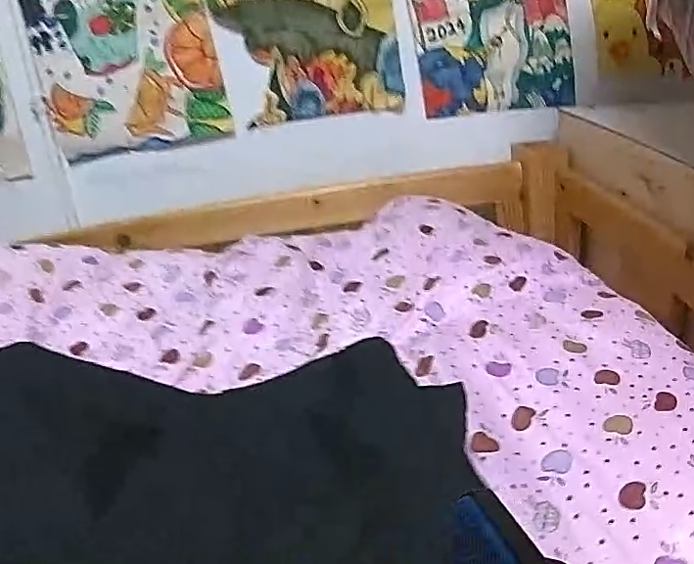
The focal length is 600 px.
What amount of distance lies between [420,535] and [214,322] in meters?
0.367

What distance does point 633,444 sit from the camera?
0.328 metres

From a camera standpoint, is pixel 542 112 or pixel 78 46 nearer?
pixel 78 46

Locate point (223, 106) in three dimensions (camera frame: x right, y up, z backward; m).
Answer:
(-0.166, 0.250, -0.823)

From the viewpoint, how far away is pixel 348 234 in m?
0.685

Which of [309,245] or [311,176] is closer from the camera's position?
[309,245]

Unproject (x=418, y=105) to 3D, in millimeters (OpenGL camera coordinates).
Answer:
(112, 254, -857)

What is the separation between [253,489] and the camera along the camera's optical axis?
0.838 feet

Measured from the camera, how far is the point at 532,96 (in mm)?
867

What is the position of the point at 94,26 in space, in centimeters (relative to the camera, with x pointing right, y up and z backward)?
(-33.6, 37.0, -75.1)

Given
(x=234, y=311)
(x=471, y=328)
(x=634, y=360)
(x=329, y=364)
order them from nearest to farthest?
1. (x=329, y=364)
2. (x=634, y=360)
3. (x=471, y=328)
4. (x=234, y=311)

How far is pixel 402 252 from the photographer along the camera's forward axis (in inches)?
23.86

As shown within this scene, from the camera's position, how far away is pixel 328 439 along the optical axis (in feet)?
0.946

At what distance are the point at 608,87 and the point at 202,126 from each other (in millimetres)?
638

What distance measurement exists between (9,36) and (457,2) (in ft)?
2.131

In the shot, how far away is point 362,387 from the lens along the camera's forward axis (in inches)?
12.72

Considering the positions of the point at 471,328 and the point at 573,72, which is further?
the point at 573,72

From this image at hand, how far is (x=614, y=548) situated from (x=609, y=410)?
0.360 ft

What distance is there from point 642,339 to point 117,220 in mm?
702

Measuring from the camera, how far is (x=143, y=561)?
0.666 ft

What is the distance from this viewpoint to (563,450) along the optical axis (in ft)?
1.108

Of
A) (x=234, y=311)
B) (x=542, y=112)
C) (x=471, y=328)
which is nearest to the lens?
(x=471, y=328)

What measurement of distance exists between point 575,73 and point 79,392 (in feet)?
2.782
